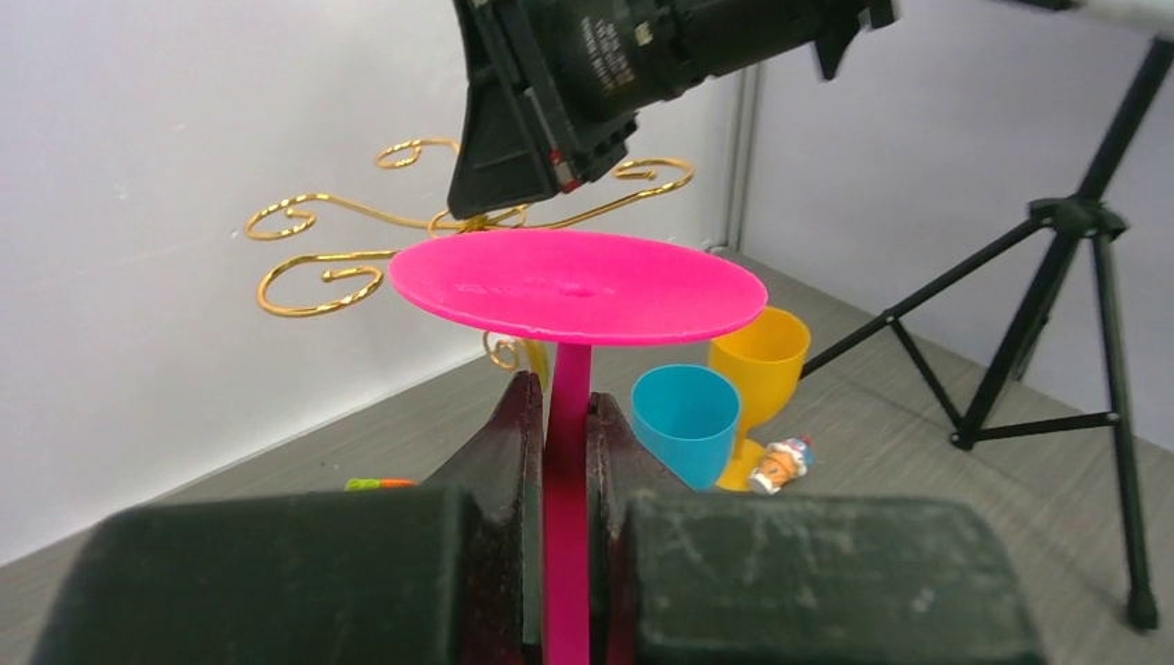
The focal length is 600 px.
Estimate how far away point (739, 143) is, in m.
0.930
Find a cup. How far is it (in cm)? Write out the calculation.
Location: (687, 405)
Edges: (644, 375), (730, 453)
Size in pixels = sqrt((730 - 644)**2 + (453 - 375)**2) = 116 px
True size ~ 9.0 cm
Depth = focal length * true size / size in pixels = 600 * 9.0 / 116 = 46.6 cm
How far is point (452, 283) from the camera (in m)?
0.109
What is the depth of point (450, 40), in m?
0.611
